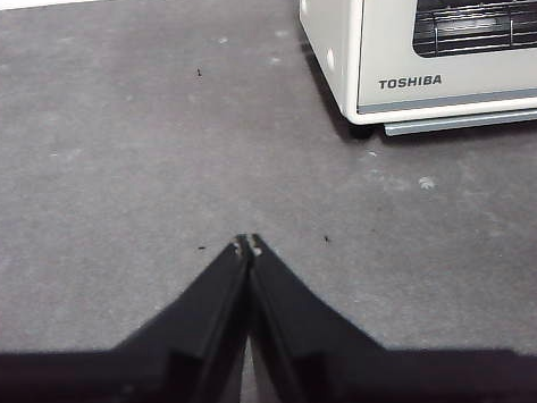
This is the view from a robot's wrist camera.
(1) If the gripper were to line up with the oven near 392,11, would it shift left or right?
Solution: right
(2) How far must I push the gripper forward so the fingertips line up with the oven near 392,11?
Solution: 214 mm
